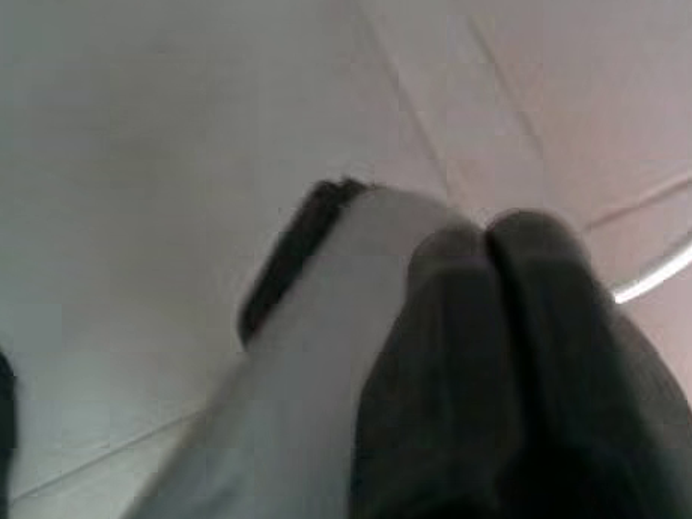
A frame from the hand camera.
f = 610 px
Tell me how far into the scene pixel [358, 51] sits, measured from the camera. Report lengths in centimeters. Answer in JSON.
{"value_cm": 53.0}
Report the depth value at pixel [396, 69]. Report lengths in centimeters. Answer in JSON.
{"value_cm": 52.5}
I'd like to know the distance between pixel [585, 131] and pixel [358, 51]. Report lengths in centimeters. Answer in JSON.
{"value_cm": 21.0}
